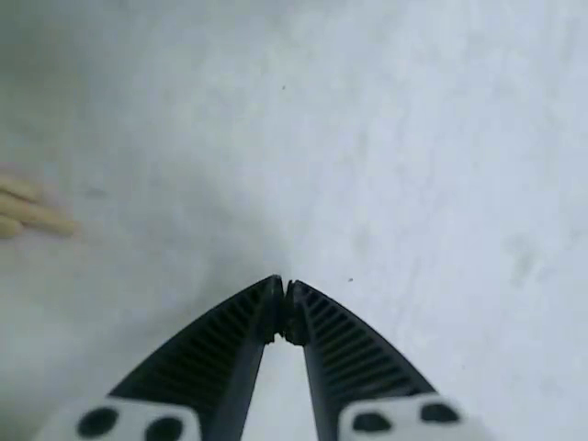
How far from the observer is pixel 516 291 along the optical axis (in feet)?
0.51

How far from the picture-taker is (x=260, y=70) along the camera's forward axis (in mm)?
126

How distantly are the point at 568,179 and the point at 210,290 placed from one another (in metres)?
0.13

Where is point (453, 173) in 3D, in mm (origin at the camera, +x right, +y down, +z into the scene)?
(52, -16, 142)

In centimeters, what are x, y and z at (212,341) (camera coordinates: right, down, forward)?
(-2.1, 2.9, 9.9)

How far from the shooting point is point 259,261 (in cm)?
13.3

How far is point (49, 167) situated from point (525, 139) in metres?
0.15

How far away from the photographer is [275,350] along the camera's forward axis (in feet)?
0.46

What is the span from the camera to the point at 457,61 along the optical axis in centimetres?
13.8

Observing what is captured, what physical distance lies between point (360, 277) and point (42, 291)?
0.317 ft

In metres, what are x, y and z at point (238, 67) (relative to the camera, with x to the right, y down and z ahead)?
(-0.019, -0.046, 0.124)

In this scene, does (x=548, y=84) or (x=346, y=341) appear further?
(x=548, y=84)

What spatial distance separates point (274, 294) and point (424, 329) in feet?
0.21

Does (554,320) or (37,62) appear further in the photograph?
(554,320)

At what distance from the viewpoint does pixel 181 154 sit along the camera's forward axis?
0.12 m

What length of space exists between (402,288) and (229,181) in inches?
2.76

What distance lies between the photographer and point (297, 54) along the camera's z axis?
0.13m

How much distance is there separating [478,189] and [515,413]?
3.57 inches

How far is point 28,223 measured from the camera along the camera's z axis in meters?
0.12

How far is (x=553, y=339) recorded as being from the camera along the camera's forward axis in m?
0.16

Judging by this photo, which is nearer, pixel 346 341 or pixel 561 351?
pixel 346 341
